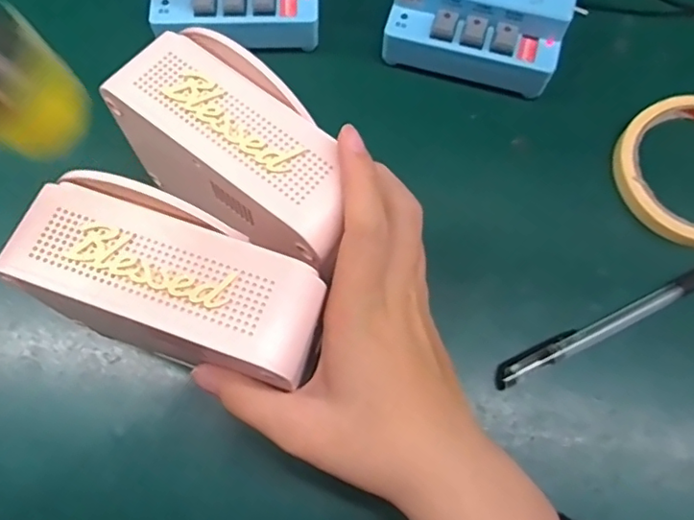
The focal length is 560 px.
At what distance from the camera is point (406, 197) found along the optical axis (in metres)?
0.24

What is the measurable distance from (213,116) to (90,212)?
0.205 ft

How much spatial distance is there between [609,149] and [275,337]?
0.25 m

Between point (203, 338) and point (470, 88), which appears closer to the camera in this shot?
point (203, 338)

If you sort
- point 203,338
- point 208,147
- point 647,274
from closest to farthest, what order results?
point 203,338
point 208,147
point 647,274

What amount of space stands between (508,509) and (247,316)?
0.12m

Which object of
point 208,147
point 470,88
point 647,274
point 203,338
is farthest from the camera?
point 470,88

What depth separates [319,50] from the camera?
1.203 feet

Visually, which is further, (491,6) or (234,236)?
(491,6)

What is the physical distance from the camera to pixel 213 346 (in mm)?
201

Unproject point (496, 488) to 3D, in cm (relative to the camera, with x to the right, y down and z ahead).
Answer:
(5.5, 8.5, 21.2)

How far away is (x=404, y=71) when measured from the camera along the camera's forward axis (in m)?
0.36

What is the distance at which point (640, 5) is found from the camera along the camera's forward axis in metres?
0.38

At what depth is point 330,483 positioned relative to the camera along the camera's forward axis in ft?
1.01

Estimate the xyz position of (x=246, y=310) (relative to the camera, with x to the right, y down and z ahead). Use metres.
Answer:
(-0.037, 0.018, 0.206)

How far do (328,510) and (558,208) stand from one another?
21.3 cm

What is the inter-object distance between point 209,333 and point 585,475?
2.247 feet

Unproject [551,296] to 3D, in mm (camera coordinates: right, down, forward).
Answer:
(111, 20, 312)

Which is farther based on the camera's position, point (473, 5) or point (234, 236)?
point (473, 5)

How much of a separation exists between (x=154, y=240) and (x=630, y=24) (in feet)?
1.10

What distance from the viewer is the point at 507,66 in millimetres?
333

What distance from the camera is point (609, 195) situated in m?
0.34

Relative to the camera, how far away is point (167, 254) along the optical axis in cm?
21.3
